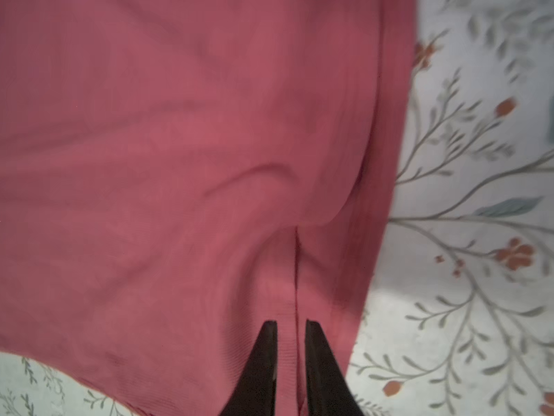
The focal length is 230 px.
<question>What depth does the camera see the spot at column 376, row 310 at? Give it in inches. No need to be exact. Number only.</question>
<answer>5</answer>
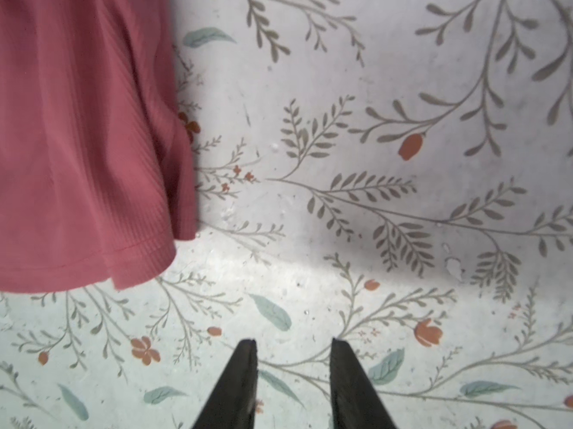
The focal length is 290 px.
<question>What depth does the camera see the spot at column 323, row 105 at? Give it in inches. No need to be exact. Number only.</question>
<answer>5</answer>
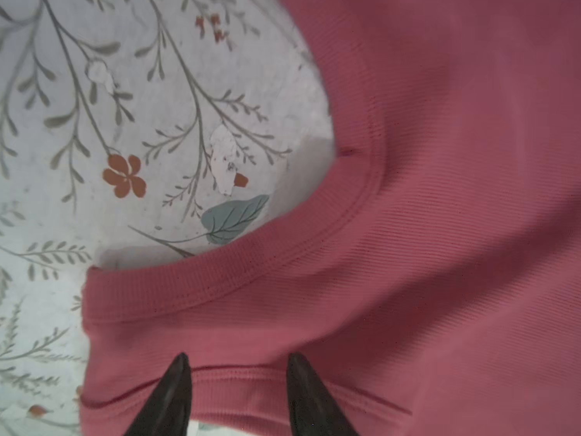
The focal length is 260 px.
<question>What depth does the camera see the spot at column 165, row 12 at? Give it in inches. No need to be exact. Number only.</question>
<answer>4</answer>
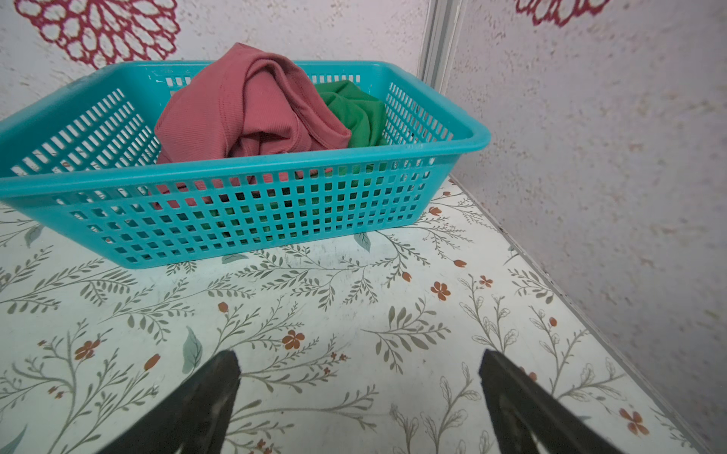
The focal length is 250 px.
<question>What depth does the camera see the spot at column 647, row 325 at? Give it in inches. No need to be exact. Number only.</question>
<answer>8</answer>
